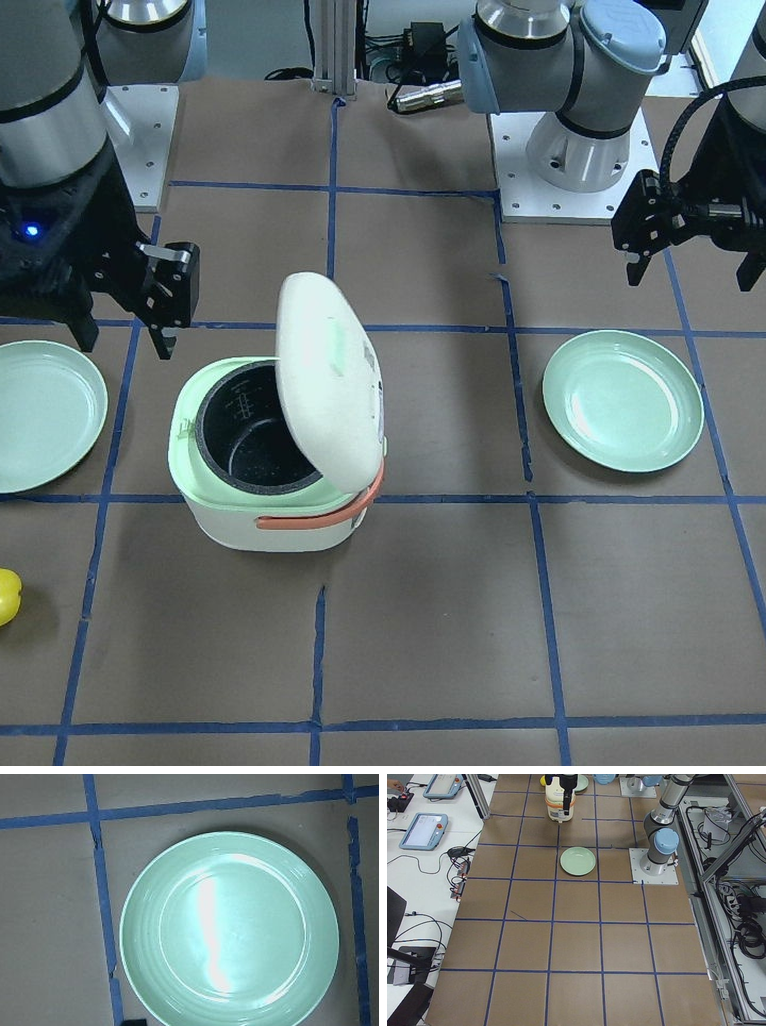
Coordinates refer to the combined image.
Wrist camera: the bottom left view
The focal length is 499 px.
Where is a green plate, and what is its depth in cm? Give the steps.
Location: (230, 937)
Edge pixels: (120, 939), (338, 939)
Span in pixels = 338 - 120 = 218 px
Physical span ≈ 20.6 cm
Distance = focal length · physical span / span in pixels = 499 · 20.6 / 218 = 47.2 cm
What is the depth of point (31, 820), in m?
0.480
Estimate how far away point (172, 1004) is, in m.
0.485
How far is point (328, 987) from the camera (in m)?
0.487
